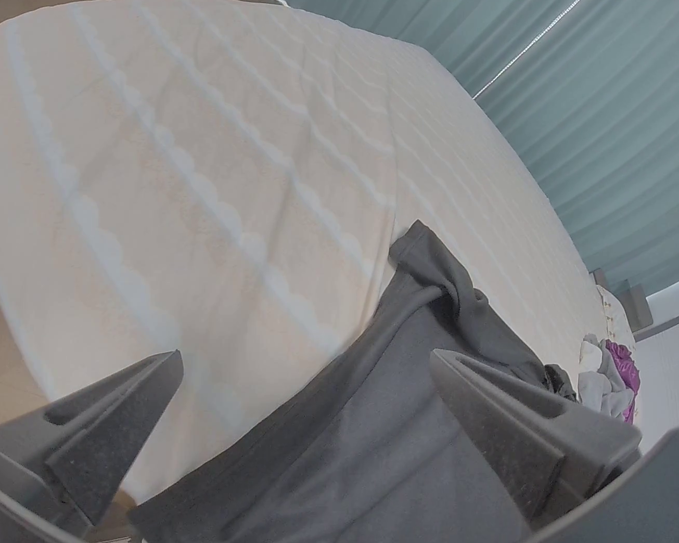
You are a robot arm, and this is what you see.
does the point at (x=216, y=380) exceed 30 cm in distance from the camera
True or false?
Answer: False.
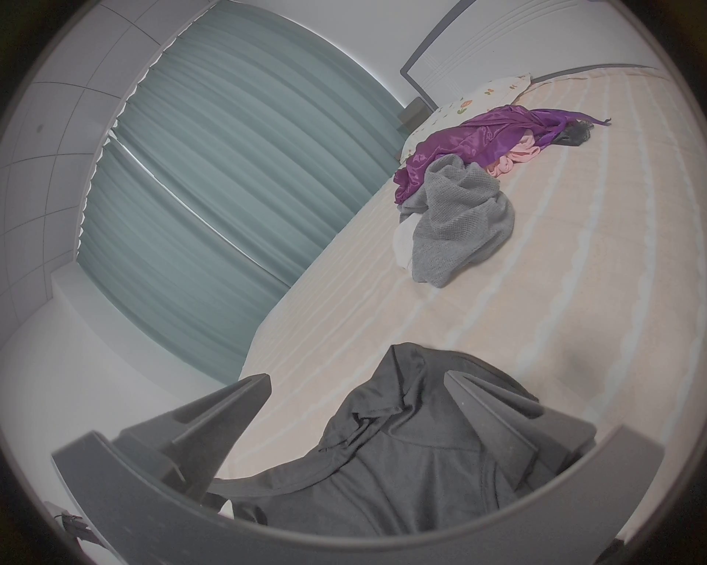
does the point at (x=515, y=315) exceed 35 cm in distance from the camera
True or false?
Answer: False.
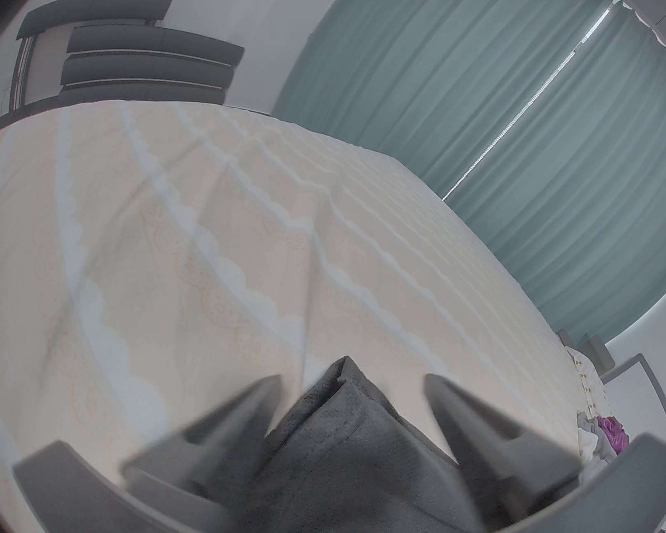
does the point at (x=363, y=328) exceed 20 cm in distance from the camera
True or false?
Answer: False.
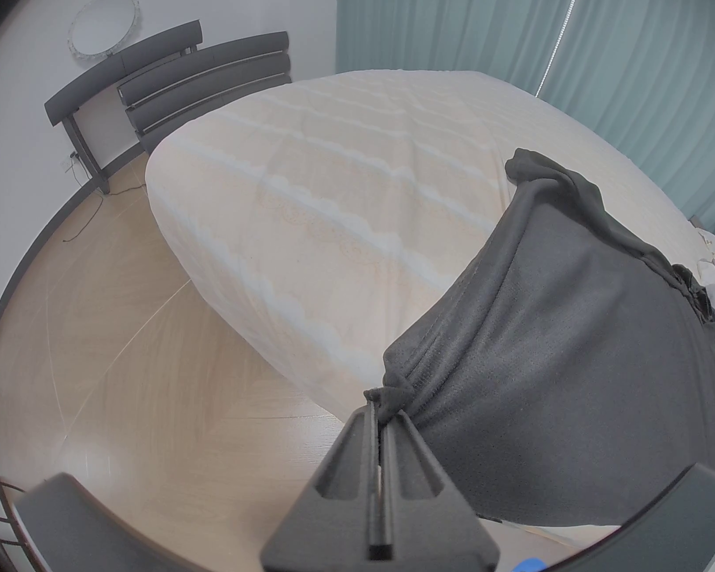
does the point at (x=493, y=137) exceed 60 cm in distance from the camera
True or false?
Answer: False.
